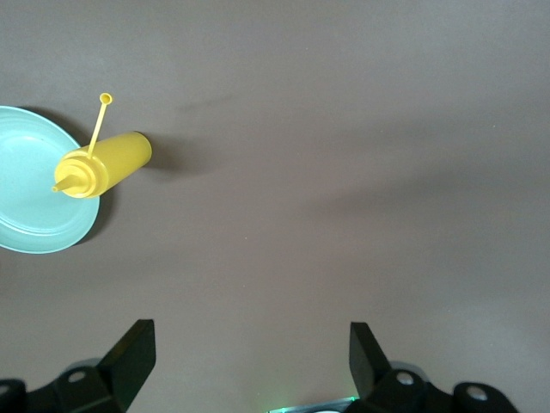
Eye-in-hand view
Q: What direction, left or right, puts the gripper in line with the yellow squeeze bottle?
A. left
B. right
A: A
Q: how far left right up down to get on the mint-green plate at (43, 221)
A. 12.5 inches to the left, 0.2 inches up
B. 12.5 inches to the right, 0.2 inches up
A: A
Q: Forward distance along the approach axis, fingertips to the mint-green plate?
A. 12.1 inches
B. 22.6 inches
A: A
